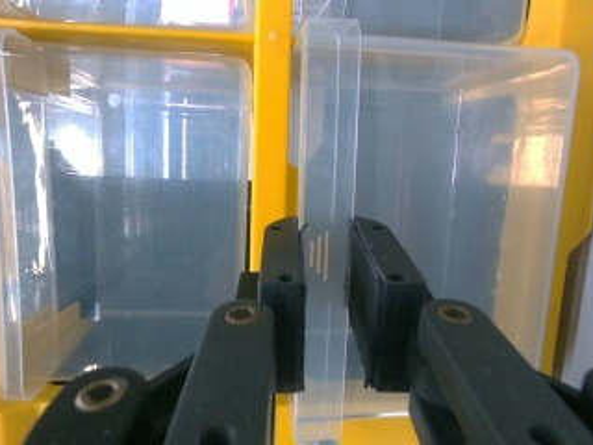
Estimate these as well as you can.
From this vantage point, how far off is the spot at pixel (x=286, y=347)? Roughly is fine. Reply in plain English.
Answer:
The spot at pixel (x=286, y=347) sits about 75 mm away.
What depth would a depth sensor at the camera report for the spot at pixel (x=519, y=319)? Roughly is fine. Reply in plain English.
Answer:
Estimated at 130 mm.
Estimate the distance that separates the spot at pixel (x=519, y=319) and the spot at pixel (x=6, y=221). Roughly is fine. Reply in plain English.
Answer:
Around 164 mm.
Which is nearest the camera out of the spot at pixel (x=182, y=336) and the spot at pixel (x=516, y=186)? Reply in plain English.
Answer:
The closer one is the spot at pixel (x=516, y=186).
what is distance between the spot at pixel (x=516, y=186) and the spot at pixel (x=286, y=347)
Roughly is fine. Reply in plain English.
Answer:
Around 92 mm.
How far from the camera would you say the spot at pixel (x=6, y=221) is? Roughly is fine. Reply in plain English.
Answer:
121 mm or so.
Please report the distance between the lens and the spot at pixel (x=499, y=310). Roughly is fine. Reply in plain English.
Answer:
That's 142 mm.
